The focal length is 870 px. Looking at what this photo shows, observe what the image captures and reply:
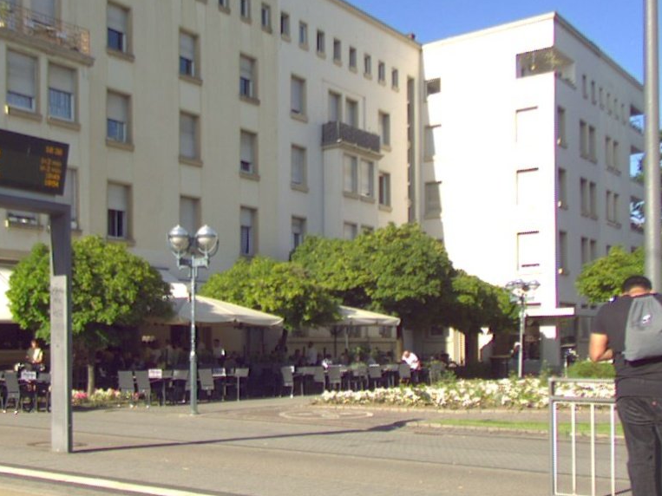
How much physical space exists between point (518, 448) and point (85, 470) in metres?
6.32

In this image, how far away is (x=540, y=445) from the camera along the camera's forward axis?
12847mm

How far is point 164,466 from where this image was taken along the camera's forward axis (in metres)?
8.51

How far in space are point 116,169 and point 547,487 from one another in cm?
2600

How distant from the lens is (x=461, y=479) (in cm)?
812

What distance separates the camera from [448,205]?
5126 centimetres

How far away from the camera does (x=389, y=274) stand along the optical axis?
34.0 metres

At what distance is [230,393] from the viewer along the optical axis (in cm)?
2671

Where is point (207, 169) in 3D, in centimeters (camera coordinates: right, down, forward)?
(-510, -315, 3586)

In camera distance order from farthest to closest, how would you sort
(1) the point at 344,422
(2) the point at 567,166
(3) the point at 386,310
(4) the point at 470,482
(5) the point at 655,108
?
(2) the point at 567,166
(3) the point at 386,310
(1) the point at 344,422
(4) the point at 470,482
(5) the point at 655,108

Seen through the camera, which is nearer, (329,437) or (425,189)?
(329,437)

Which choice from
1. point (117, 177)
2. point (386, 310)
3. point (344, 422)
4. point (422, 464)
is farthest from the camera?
point (386, 310)

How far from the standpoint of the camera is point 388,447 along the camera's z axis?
11695mm

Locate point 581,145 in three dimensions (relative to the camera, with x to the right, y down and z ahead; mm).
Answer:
(14089, -5580, 53436)

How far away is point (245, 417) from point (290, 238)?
76.9 ft

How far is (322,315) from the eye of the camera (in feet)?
94.8

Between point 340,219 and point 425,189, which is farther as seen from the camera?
point 425,189

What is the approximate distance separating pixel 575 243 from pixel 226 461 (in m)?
44.1

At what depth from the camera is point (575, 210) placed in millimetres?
51214

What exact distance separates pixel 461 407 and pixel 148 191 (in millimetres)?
18017

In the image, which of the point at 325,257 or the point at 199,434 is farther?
the point at 325,257

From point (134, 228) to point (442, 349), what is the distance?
944 inches

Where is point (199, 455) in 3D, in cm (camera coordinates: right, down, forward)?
(-152, 233, 979)
